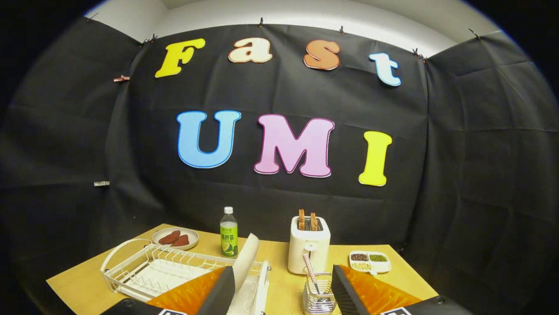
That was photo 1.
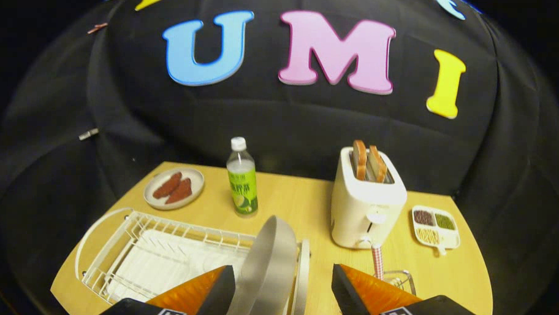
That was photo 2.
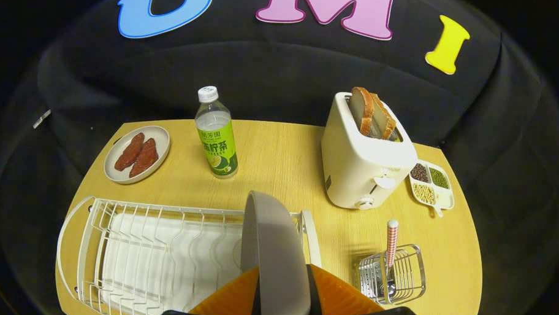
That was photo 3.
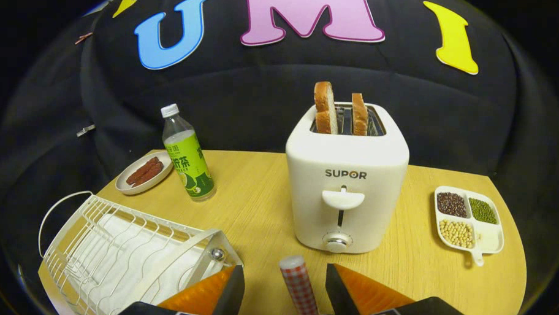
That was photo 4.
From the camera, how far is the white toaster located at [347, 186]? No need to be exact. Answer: It's roughly 16 cm from the lens.
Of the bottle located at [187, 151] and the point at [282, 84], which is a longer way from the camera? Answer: It would be the point at [282, 84].
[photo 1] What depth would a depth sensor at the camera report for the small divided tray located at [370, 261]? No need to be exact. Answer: 56 cm.
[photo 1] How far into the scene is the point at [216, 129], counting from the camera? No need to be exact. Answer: Roughly 90 cm.
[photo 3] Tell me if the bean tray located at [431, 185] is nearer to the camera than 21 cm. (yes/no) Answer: No
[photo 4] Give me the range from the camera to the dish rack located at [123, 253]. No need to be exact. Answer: It's roughly 24 cm from the lens.
